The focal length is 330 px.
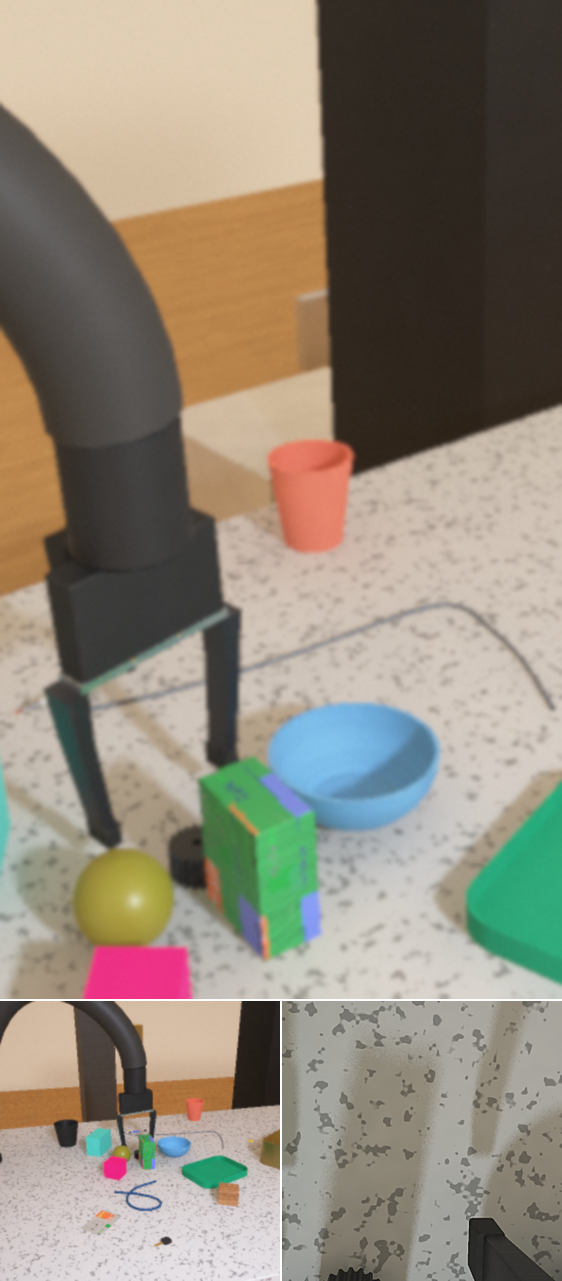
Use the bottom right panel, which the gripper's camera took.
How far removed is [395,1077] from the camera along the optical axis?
0.16 meters

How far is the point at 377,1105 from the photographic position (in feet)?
0.53

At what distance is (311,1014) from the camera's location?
0.15 m

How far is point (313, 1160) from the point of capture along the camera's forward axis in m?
0.16

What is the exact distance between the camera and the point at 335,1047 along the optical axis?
15.4 centimetres

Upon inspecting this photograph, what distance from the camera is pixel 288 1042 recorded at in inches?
5.95

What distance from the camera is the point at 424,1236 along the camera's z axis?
0.17m

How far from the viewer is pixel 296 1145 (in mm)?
158
